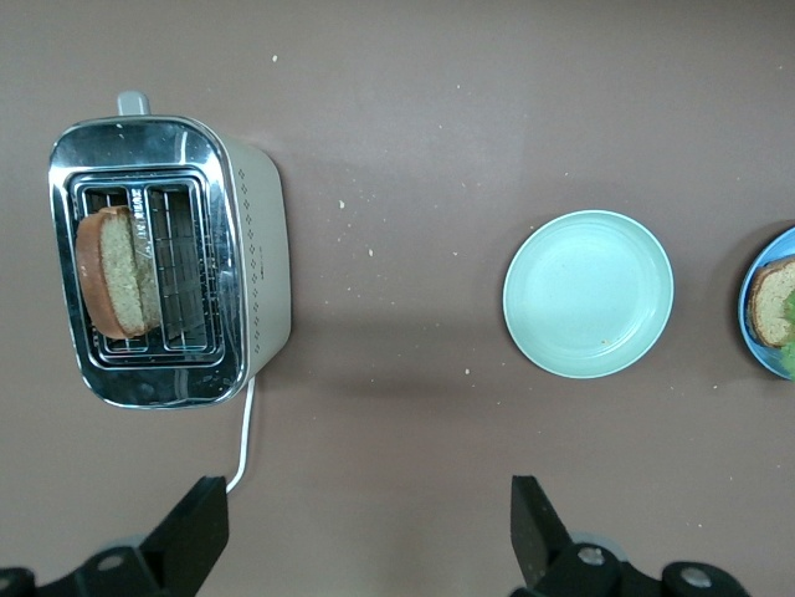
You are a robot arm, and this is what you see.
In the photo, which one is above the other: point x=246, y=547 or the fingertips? the fingertips
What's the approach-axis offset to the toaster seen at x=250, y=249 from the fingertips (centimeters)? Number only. 27.3
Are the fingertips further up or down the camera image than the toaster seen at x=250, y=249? down
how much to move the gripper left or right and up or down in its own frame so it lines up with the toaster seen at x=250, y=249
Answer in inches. left: 4.9, up: 3.4
